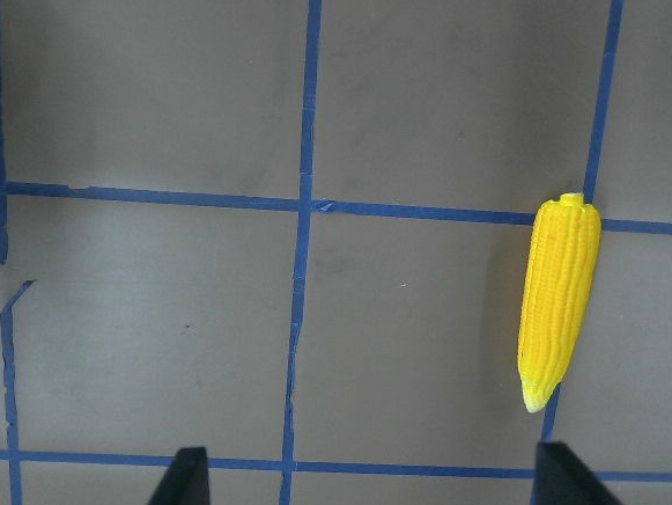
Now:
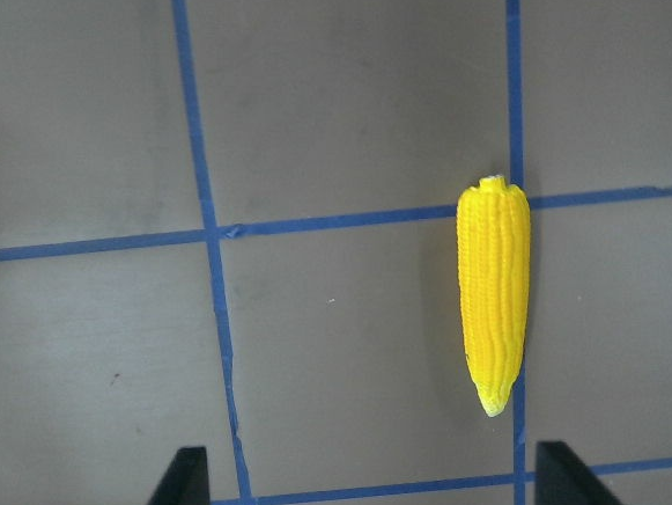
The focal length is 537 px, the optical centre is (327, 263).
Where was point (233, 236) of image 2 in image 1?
[324, 211]
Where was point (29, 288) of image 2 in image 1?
[119, 230]
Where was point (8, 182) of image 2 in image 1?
[120, 125]
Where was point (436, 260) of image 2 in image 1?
[504, 261]
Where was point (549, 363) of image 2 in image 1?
[586, 371]
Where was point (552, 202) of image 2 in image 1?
[613, 225]
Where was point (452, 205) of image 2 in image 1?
[528, 214]
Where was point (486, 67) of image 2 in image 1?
[580, 95]
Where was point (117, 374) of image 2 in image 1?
[187, 325]
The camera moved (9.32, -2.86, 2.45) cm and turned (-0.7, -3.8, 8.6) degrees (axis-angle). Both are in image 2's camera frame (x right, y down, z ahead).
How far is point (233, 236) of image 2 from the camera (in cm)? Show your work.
Match in image 1: (324, 211)
Lens distortion: small
With the camera's turn undone = (324, 211) rotated by (0.7, 3.8, -8.6) degrees = (351, 203)
Shift in x = 351 - 233 = 118 px
Pixels from centre = 351 - 327 = 24 px
Depth = (focal length * move right - pixels from centre * move ahead) / shift = (537 * 9.32 - 24 * 2.45) / 118 = (5004.84 - 58.8) / 118 = 4946.04 / 118 = 41.9 cm
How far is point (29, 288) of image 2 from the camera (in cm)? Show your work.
Match in image 1: (119, 230)
Lens distortion: small
With the camera's turn undone = (119, 230) rotated by (0.7, 3.8, -8.6) degrees = (156, 252)
Shift in x = 156 - 29 = 127 px
Pixels from centre = 156 - 327 = -171 px
Depth = (focal length * move right - pixels from centre * move ahead) / shift = (537 * 9.32 - (-171) * 2.45) / 127 = (5004.84 - (-418.95)) / 127 = 5423.79 / 127 = 42.7 cm
